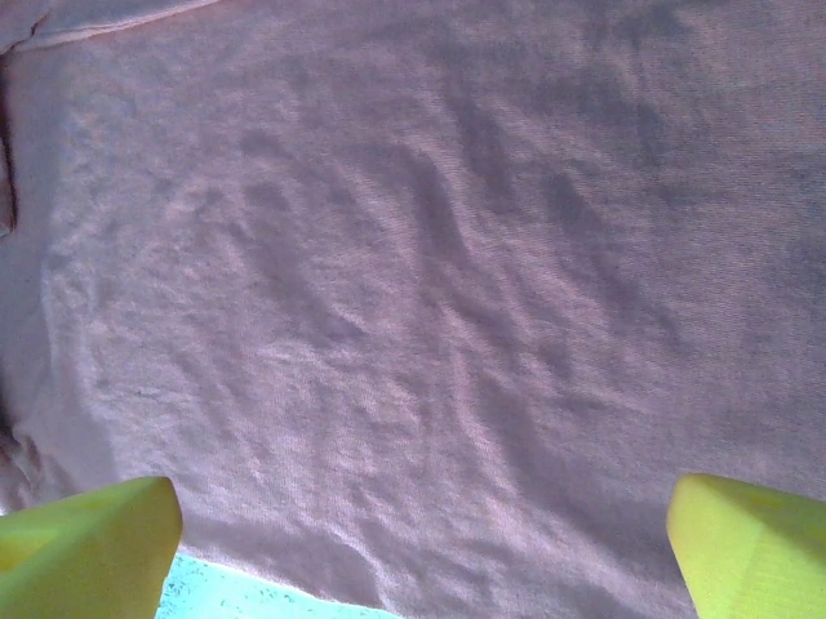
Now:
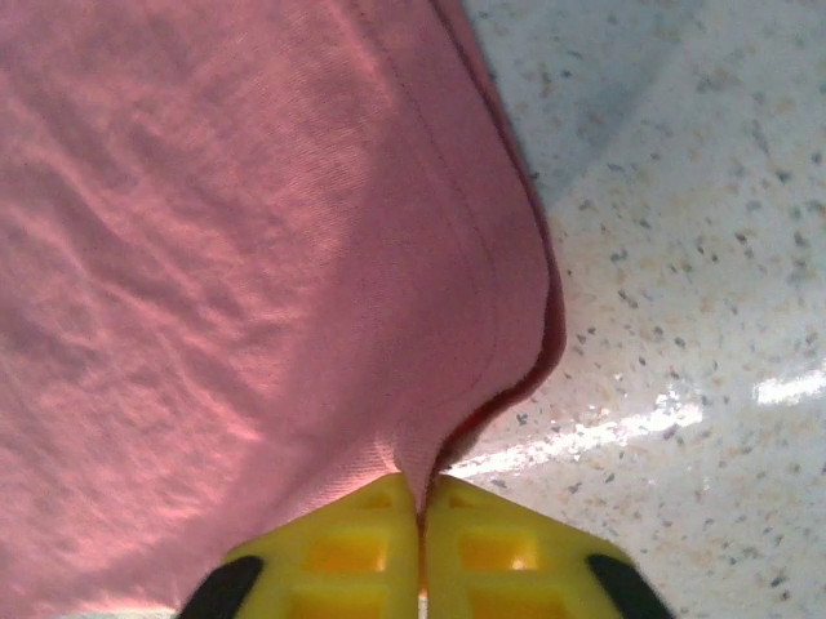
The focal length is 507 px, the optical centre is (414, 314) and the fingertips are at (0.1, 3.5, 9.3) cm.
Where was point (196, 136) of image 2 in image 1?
[623, 216]
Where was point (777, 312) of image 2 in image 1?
out of view
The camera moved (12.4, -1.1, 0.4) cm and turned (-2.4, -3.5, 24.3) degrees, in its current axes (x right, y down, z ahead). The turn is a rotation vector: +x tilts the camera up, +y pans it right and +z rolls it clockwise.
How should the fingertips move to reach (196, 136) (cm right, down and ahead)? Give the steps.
Match in image 1: (623, 216)
Lens distortion: small
Corrected for the turn = (623, 216) rotated by (2.4, 3.5, -24.3) degrees = (596, 104)
Shift in x = 596 - 196 = 400 px
Pixels from centre = 596 - 414 = 182 px
Depth = (focal length * move right - pixels from centre * move ahead) / shift = (507 * 12.4 - 182 * 0.4) / 400 = (6286.8 - 72.8) / 400 = 6214 / 400 = 15.5 cm
Right of the camera ≈ -6.8 cm
Down from the camera ≈ -5.6 cm
From the fingertips = (right, down, depth) - fingertips = (-6.8, -5.6, 15.5) - (0.1, 3.5, 9.3) = (-6.9, -9.1, 6.2) cm
If I closed now, would that point be between the fingertips? no
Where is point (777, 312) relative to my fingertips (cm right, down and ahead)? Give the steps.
Match in image 1: out of view, so can't triangulate
Depth ≈ 10.7 cm
Right of the camera = (x - centre x) * depth / focal length = (777 - 414) * 10.7 / 507 = 7.7 cm
Down from the camera = (y - centre y) * depth / focal length = (312 - 314) * 10.7 / 507 = 0.0 cm
From the fingertips = (right, down, depth) - fingertips = (7.7, 0.0, 10.7) - (0.1, 3.5, 9.3) = (7.6, -3.5, 1.4) cm
If I closed now, would that point be between the fingertips? no
